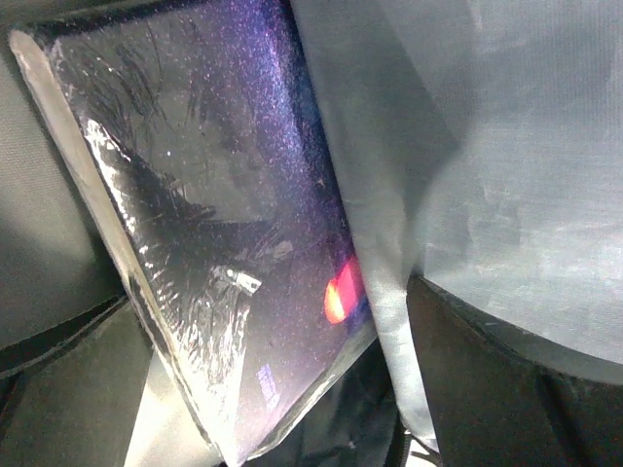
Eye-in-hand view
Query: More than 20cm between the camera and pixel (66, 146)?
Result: no
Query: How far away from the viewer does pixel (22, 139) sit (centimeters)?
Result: approximately 9.0cm
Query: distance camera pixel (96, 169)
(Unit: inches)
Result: approximately 3.3in
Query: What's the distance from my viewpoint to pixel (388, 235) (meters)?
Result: approximately 0.141m
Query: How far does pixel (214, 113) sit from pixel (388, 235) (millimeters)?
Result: approximately 69mm
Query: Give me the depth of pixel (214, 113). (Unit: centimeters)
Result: approximately 10.2cm
